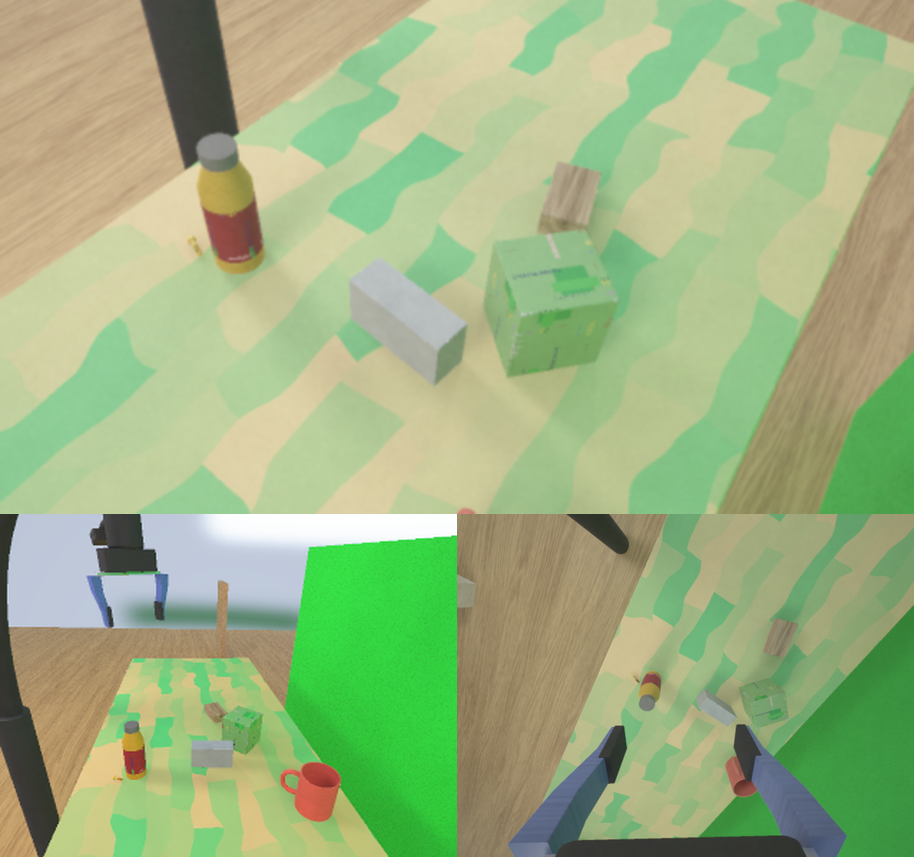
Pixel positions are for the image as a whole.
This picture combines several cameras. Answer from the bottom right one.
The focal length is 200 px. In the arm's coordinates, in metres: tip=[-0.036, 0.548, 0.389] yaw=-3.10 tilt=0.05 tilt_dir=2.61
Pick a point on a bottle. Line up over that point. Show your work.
Bottle: pixel (649, 690)
Going straight down, the gripper lands at: (674, 650)
Offset right in the picture ≈ -0.052 m
Offset up in the picture ≈ -0.055 m
Picture right, in the arm's axes = (cos(yaw), sin(yaw)) = (cos(-3.10), sin(-3.10)) = (-0.999, -0.042)
Picture up, in the arm's axes = (-sin(yaw), cos(yaw)) = (0.042, -0.999)
Move = offset right · picture right + offset up · picture up = -0.052 · (-0.999, -0.042) + (-0.055) · (0.042, -0.999) = (0.050, 0.057) m
New position = tip + move = (-0.036, 0.548) + (0.050, 0.057) = (0.014, 0.605) m
Distance to move = √(0.050² + 0.057²) = 0.076 m
Already lined up (within 0.02 m)? 0.076 ≥ 0.02, so no
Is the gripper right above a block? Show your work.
Block: pixel (715, 707)
Going straight down, the gripper lands at: (674, 650)
Offset right in the picture ≈ 0.095 m
Offset up in the picture ≈ -0.128 m
Picture right, in the arm's axes = (cos(yaw), sin(yaw)) = (cos(-3.10), sin(-3.10)) = (-0.999, -0.042)
Picture up, in the arm's axes = (-sin(yaw), cos(yaw)) = (0.042, -0.999)
Move = offset right · picture right + offset up · picture up = 0.095 · (-0.999, -0.042) + (-0.128) · (0.042, -0.999) = (-0.100, 0.124) m
New position = tip + move = (-0.036, 0.548) + (-0.100, 0.124) = (-0.136, 0.672) m
Distance to move = √((-0.100)² + 0.124²) = 0.159 m
Lined up (within 0.02 m)? 0.159 ≥ 0.02, so no
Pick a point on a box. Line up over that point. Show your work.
Box: pixel (764, 703)
Going straight down, the gripper lands at: (674, 650)
Offset right in the picture ≈ 0.196 m
Offset up in the picture ≈ -0.099 m
Picture right, in the arm's axes = (cos(yaw), sin(yaw)) = (cos(-3.10), sin(-3.10)) = (-0.999, -0.042)
Picture up, in the arm's axes = (-sin(yaw), cos(yaw)) = (0.042, -0.999)
Move = offset right · picture right + offset up · picture up = 0.196 · (-0.999, -0.042) + (-0.099) · (0.042, -0.999) = (-0.200, 0.091) m
New position = tip + move = (-0.036, 0.548) + (-0.200, 0.091) = (-0.236, 0.639) m
Distance to move = √((-0.200)² + 0.091²) = 0.220 m
Already lined up (within 0.02 m)? 0.220 ≥ 0.02, so no
